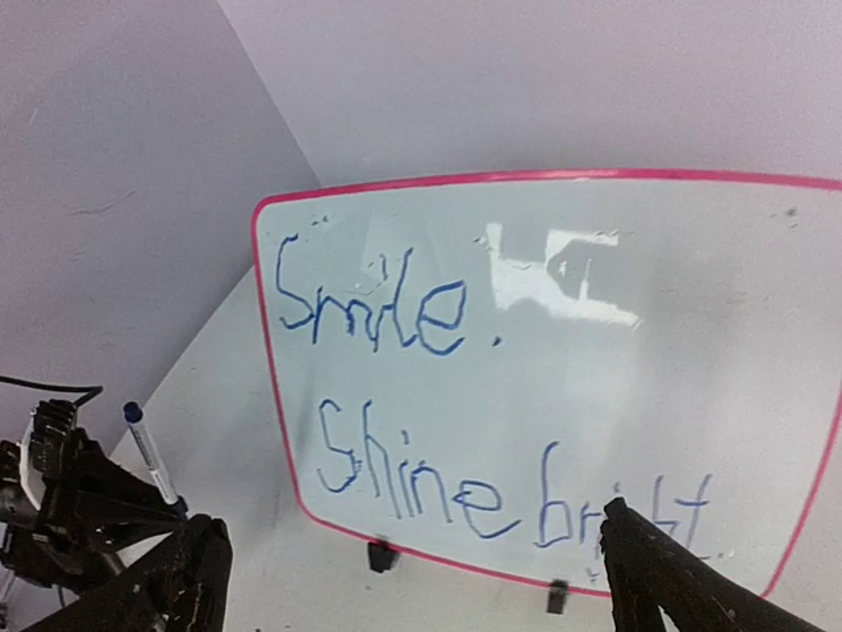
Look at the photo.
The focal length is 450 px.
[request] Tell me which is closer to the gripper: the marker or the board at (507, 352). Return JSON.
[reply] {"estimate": "board"}
